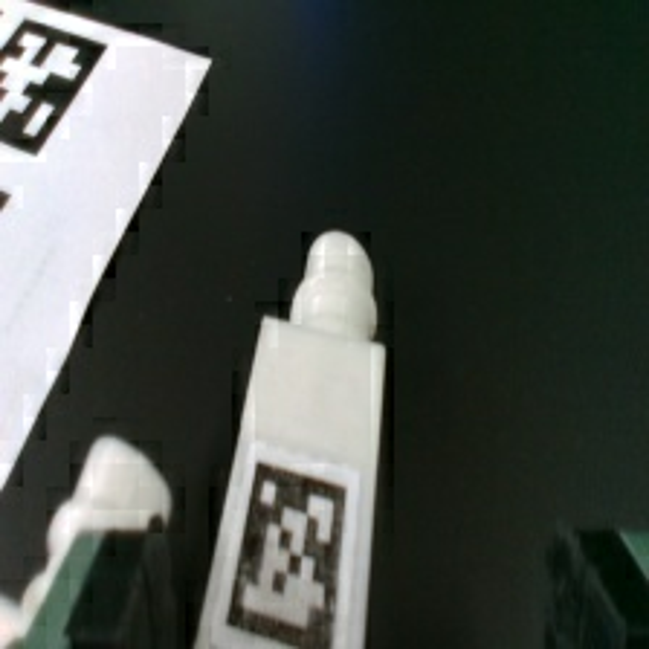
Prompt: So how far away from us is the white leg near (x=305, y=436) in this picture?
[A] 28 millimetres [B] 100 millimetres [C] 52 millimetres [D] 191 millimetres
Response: B

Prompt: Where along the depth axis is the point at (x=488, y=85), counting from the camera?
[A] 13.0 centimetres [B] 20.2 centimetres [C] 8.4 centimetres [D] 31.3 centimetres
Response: B

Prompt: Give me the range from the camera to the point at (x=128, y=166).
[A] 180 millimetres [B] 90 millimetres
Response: A

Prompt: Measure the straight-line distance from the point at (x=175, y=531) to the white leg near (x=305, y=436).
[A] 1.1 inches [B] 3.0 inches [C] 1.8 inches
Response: C

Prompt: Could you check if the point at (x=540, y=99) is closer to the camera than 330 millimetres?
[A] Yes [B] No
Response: A

